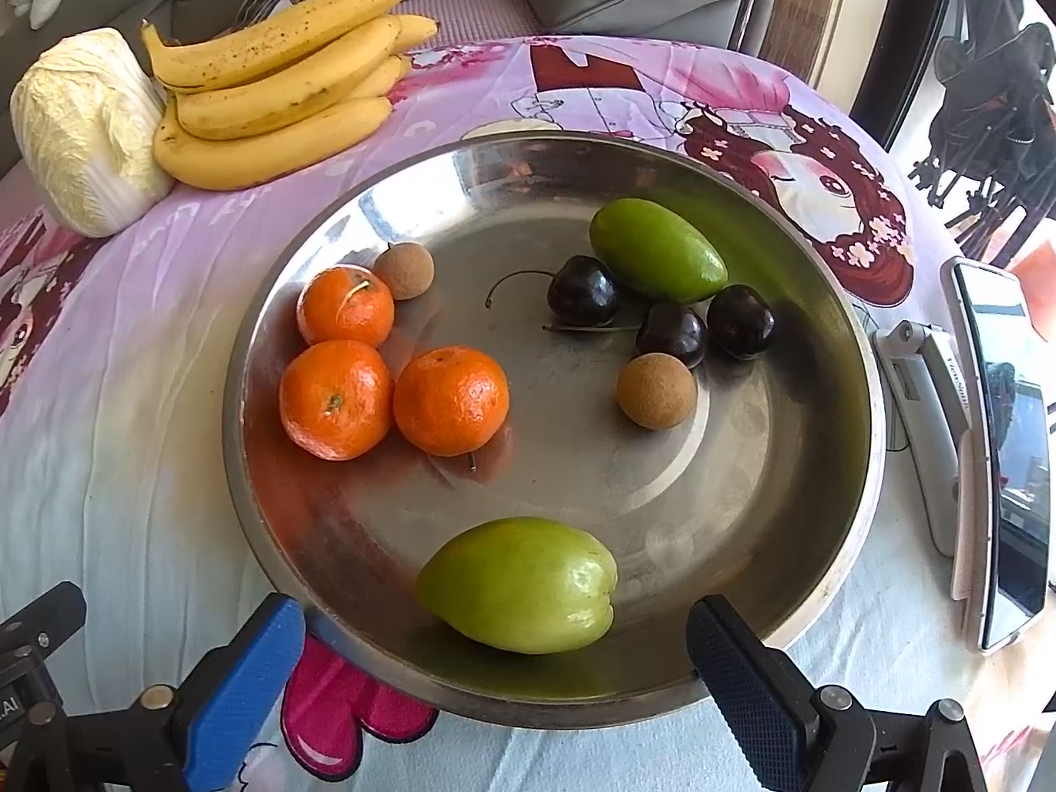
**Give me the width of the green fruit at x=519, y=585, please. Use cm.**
4 cm.

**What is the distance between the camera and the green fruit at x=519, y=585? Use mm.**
112 mm.

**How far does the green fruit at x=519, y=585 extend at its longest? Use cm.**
5 cm.

